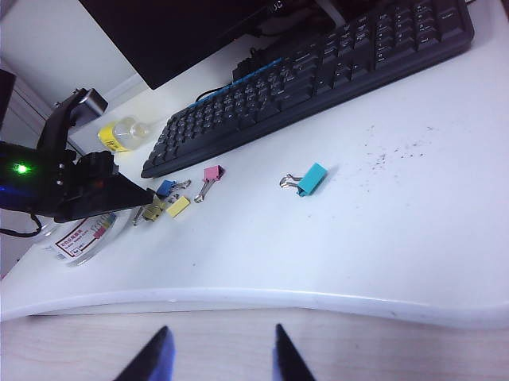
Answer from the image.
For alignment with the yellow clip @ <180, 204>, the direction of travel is left.
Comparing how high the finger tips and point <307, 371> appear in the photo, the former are higher.
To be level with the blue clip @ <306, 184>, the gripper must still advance 18 centimetres.
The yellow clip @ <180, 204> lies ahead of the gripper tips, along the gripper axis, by 27 centimetres.
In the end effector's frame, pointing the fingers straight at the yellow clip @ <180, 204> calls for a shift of 8 centimetres to the left and 14 centimetres down.
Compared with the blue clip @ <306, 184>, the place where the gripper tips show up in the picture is lower.
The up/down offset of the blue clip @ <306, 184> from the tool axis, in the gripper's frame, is 6 centimetres down.
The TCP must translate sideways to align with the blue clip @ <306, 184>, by 4 centimetres to the right.
